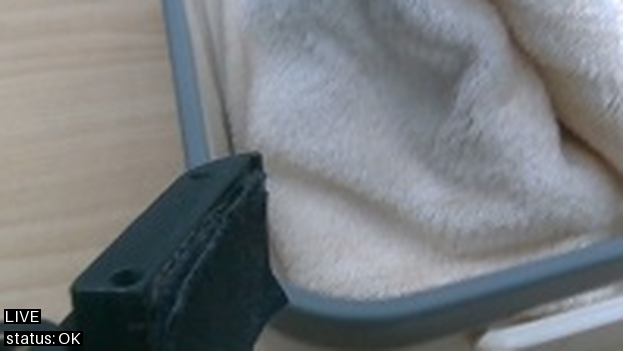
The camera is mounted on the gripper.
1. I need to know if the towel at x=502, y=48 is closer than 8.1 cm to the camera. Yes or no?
No
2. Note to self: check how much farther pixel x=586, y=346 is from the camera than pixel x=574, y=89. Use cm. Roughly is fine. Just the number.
4
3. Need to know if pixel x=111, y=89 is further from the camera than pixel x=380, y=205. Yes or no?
Yes
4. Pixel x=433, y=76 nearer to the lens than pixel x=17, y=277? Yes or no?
Yes
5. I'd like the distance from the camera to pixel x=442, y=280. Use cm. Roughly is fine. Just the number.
18
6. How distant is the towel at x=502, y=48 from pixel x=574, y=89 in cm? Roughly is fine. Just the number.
2
